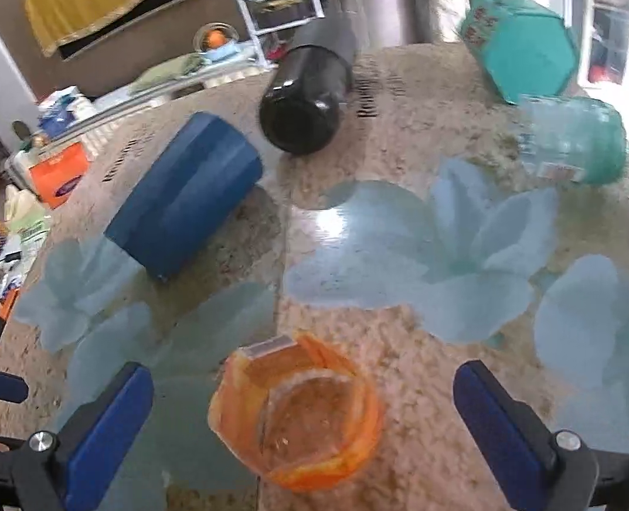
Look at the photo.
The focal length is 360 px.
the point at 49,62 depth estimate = 64.5 inches
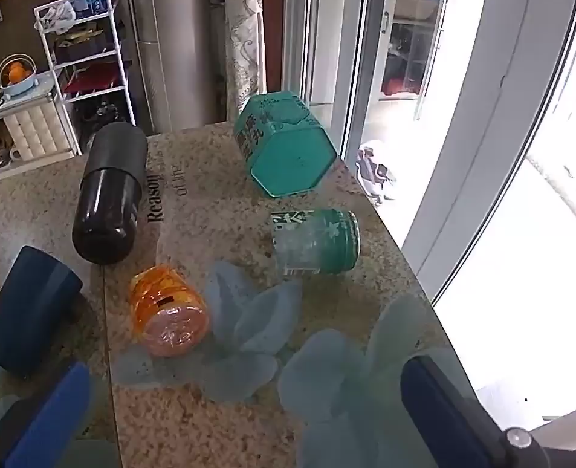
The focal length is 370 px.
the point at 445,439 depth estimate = 3.1 inches
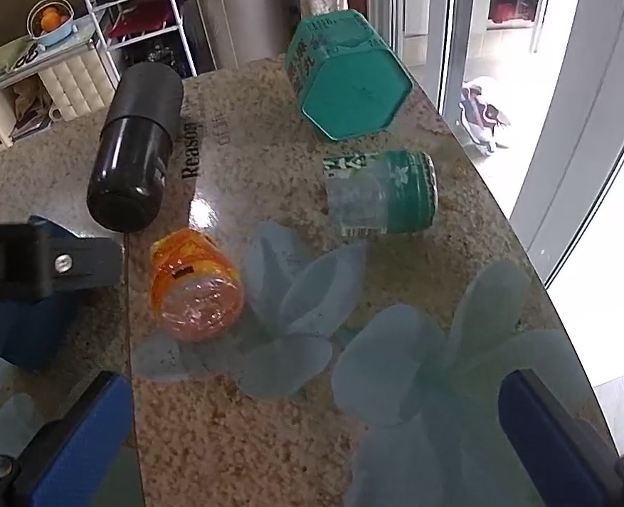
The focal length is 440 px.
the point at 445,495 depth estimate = 9.4 inches
